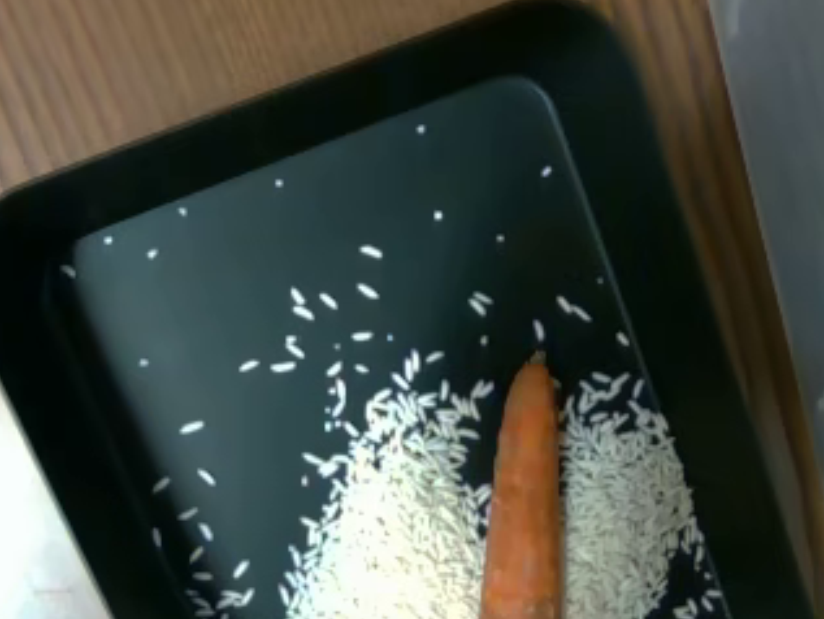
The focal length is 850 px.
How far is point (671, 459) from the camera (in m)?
0.283
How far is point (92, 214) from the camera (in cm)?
24.1
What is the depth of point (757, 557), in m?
0.271
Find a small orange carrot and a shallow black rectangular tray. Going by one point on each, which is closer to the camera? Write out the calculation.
Small orange carrot: pixel (518, 573), depth: about 25.6 cm
Shallow black rectangular tray: pixel (19, 235), depth: about 22.8 cm
Compare the depths: 22.8 < 25.6
Closer: shallow black rectangular tray
